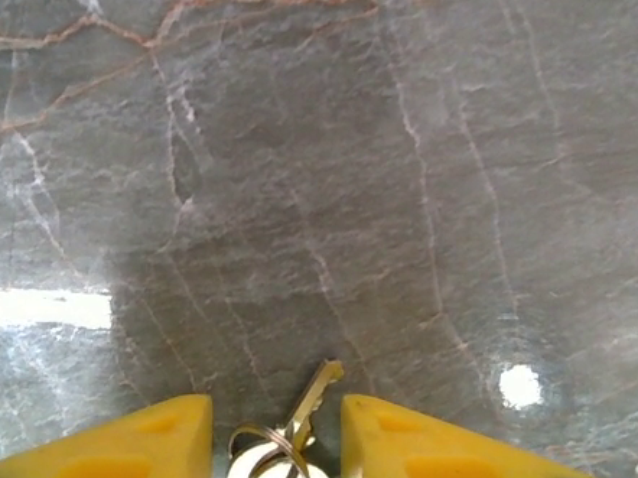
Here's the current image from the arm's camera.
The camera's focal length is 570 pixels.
The camera is separated from the key at (300, 422) by 94 mm.
In this image, the depth of the spot at (634, 120) is roughly 82 mm.
From the lens, the spot at (139, 335) is about 88 mm away.
The distance between the lens and the spot at (137, 210) is 82 mm.
By my estimate, the spot at (126, 137) is 78 mm from the camera.
The spot at (412, 54) is at a depth of 77 mm.
